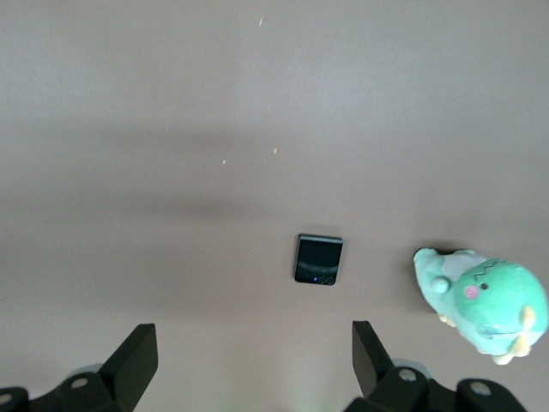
[INFO] foreground pick, the surface at (533, 166) vs the plush toy seen at (484, 301): the plush toy seen at (484, 301)
[INFO] greater camera distance (the surface at (444, 270), the surface at (192, 259)): the surface at (192, 259)
[INFO] front-most of the surface at (243, 395), the surface at (220, 22): the surface at (220, 22)
